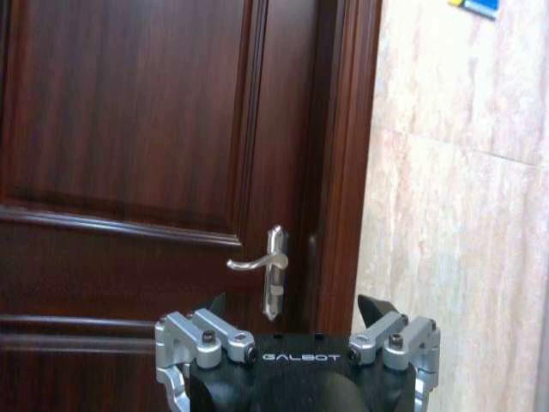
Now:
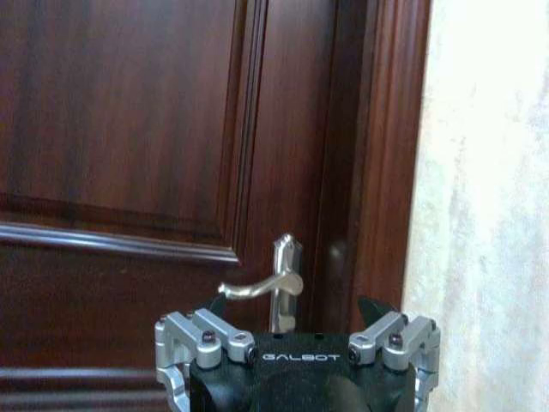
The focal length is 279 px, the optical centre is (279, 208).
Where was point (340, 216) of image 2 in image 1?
[315, 212]
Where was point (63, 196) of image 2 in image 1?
[117, 196]
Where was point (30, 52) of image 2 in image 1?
[96, 97]
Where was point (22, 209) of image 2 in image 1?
[90, 206]
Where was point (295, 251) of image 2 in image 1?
[283, 238]
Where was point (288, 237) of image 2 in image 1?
[278, 227]
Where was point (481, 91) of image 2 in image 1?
[419, 120]
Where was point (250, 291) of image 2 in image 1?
[249, 265]
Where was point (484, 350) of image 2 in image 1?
[422, 311]
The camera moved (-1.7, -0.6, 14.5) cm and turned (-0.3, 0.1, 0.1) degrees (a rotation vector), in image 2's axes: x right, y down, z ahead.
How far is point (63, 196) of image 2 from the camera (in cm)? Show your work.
Match in image 1: (117, 196)
Lens distortion: small
With the camera's turn undone = (117, 196) rotated by (0.3, -0.1, -0.1) degrees = (116, 195)
Parallax in x = 116 − 63 = 53 px
Pixels from centre = 116 − 279 = -163 px
Depth = (focal length × move right − pixels from centre × move ahead) ÷ parallax = (279 × (-1.7) − (-163) × 14.5) ÷ 53 = (-474.3 − (-2363.5)) ÷ 53 = 1889.2 ÷ 53 = 35.6 cm
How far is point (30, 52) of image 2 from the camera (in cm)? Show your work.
Match in image 1: (96, 97)
Lens distortion: small, but non-square pixels can throw off triangulation
Estimated depth ≈ 34.1 cm
